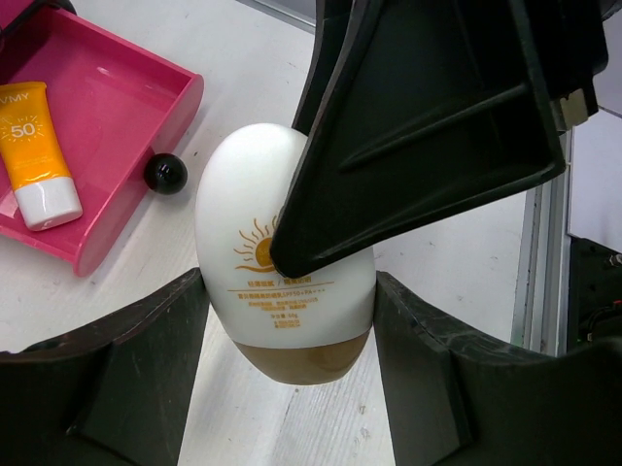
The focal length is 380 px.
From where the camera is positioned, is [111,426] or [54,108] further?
[54,108]

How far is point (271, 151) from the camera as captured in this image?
12.0cm

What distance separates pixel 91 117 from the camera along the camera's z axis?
0.979ft

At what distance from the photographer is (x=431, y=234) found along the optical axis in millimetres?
334

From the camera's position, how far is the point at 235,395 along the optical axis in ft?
0.83

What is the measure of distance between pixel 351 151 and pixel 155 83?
27.5cm

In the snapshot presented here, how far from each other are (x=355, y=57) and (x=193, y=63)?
1.013 ft

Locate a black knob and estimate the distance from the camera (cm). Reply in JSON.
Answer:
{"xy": [165, 175], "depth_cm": 26.7}

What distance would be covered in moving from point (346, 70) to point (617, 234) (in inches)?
16.45

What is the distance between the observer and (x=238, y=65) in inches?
14.24

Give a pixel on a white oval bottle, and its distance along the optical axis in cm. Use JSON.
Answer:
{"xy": [262, 223], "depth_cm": 11.6}

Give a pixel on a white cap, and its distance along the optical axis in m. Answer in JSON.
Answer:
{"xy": [50, 204], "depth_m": 0.247}

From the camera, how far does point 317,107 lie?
0.14 metres

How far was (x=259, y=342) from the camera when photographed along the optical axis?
127 mm

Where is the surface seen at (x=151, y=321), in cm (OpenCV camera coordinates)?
(-3.8, 2.1, 9.4)

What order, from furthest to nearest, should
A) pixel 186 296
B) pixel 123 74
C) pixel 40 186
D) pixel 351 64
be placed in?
pixel 123 74 > pixel 40 186 > pixel 186 296 > pixel 351 64

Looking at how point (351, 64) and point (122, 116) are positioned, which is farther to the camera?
point (122, 116)

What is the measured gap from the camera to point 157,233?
283 mm

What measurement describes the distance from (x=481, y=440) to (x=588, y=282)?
1.181ft

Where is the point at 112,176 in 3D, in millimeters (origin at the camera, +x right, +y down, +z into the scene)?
(-144, -46, 286)
